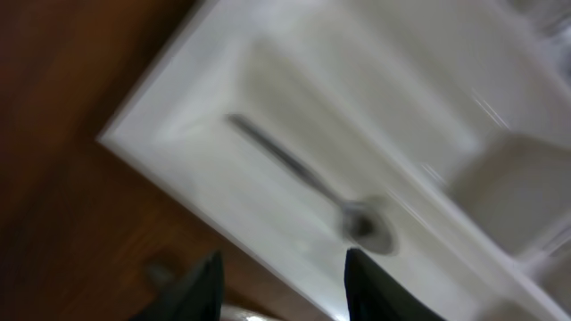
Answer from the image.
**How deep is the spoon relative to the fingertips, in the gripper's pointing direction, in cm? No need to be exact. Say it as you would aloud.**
Ten centimetres

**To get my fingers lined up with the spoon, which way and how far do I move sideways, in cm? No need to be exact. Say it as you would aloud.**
Right by six centimetres

